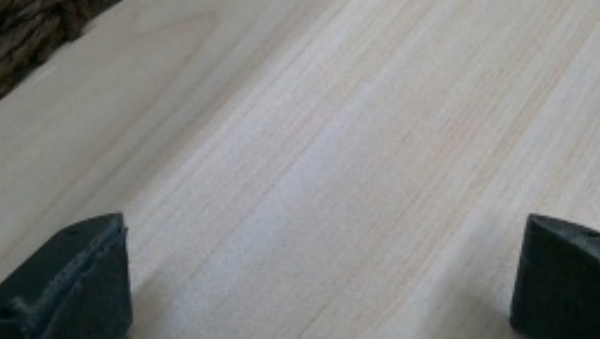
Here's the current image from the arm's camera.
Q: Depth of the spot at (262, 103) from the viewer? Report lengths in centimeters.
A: Roughly 13.2cm.
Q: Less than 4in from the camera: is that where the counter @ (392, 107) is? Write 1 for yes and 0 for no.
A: 0
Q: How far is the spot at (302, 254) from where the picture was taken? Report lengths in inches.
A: 4.3in.
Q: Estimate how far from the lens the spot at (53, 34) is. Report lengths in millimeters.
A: Approximately 134mm.
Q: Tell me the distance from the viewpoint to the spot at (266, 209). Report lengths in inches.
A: Depth: 4.5in.
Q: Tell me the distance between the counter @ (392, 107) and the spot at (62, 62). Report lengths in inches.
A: I get 3.4in.
